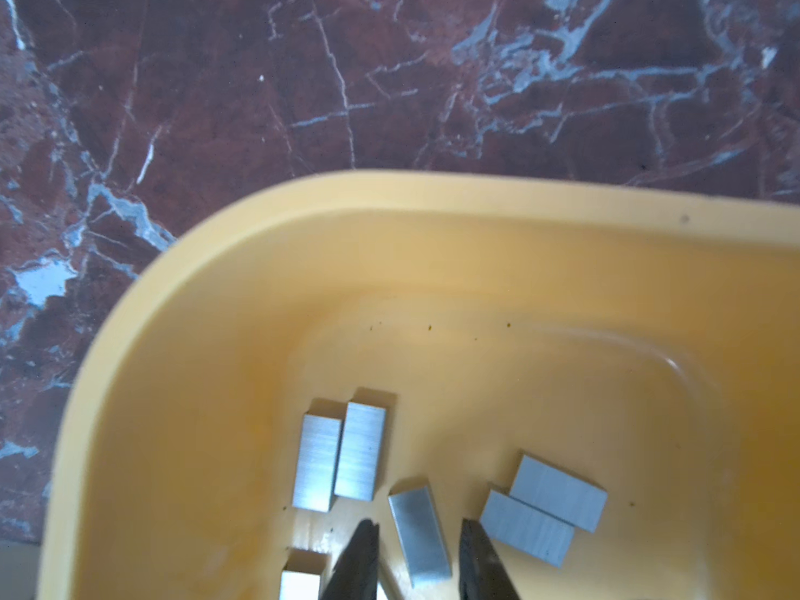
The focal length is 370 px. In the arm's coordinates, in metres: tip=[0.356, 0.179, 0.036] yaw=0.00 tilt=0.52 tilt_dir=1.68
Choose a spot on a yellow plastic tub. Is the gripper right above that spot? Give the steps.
Yellow plastic tub: at (704, 348)
Going straight down, the gripper lands at: (414, 503)
Error right in the image ≈ 0.083 m
Error up in the image ≈ 0.045 m
Image right, in the arm's axes = (cos(yaw), sin(yaw)) = (cos(0.00), sin(0.00)) = (1.000, 0.000)
Image up, in the arm's axes = (-sin(yaw), cos(yaw)) = (0.000, 1.000)
Move = error right * image right + error up * image up = 0.083 * (1.000, 0.000) + 0.045 * (0.000, 1.000) = (0.083, 0.045) m
Goal = tip + move = (0.356, 0.179) + (0.083, 0.045) = (0.439, 0.224) m
Length of the move = sqrt(0.083^2 + 0.045^2) = 0.094 m
Lined up (within 0.02 m)? 0.094 >= 0.02, so no
